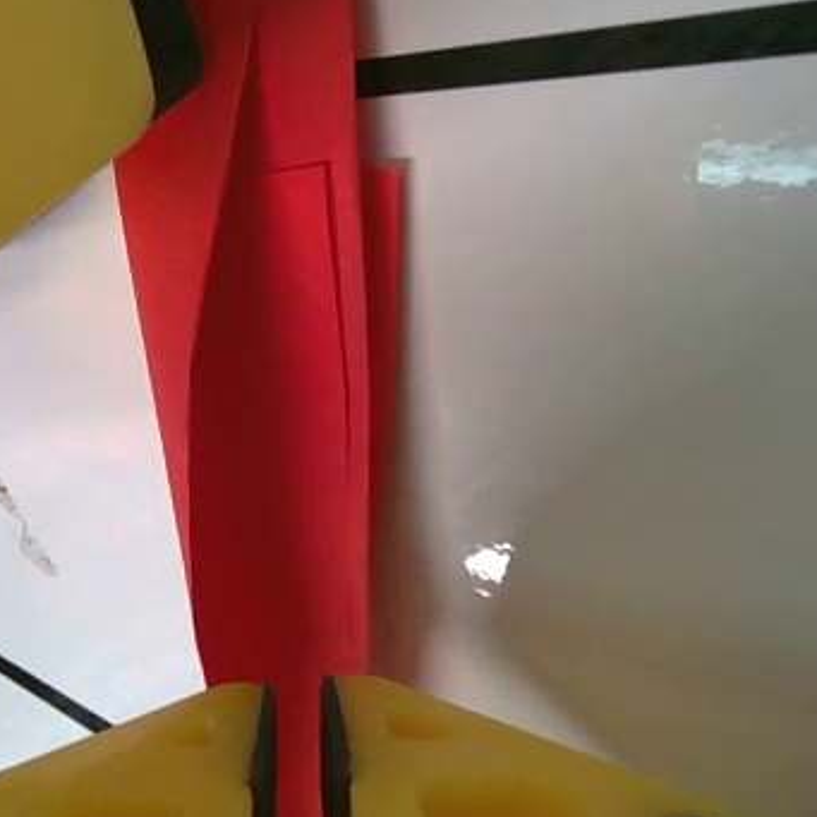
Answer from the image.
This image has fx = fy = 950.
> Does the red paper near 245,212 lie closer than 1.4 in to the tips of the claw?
No.
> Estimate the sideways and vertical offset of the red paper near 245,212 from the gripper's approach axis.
0.2 in to the left and 1.6 in up.
